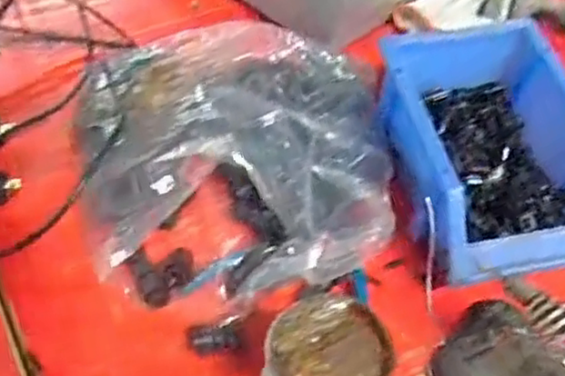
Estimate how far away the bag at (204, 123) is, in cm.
46.4
